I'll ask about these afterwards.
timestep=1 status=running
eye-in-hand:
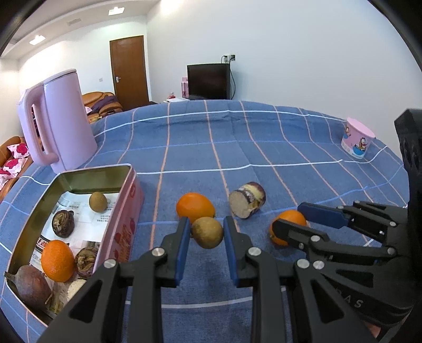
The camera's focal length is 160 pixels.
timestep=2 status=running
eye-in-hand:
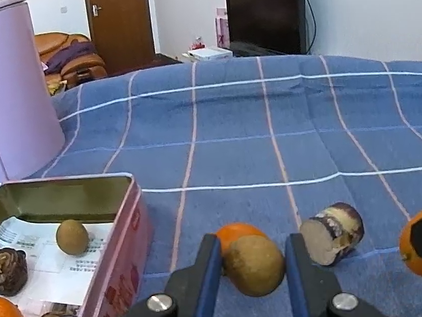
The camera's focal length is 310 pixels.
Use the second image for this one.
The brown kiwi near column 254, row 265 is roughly 2 centimetres across.
